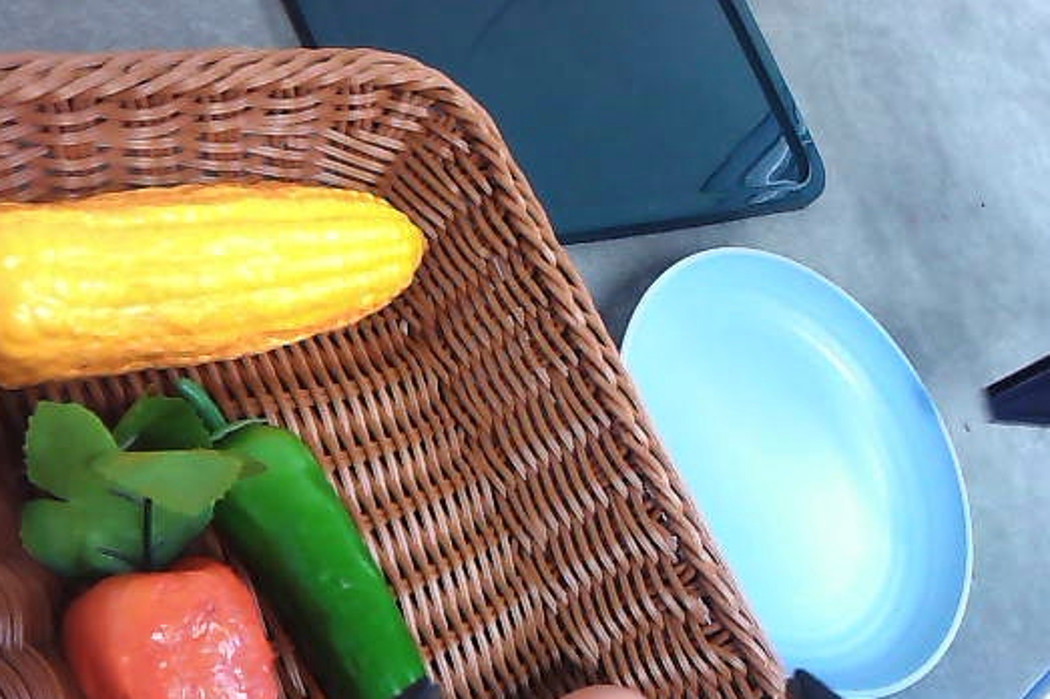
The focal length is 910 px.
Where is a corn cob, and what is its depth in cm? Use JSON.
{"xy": [179, 278], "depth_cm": 22.9}
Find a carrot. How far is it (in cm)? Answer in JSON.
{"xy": [179, 689], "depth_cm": 20.5}
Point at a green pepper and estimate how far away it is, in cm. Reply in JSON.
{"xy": [322, 569], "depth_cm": 24.0}
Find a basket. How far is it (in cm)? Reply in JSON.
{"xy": [563, 340], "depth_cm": 29.5}
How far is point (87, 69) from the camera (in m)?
0.229
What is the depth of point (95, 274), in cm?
21.6
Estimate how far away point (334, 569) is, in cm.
24.1
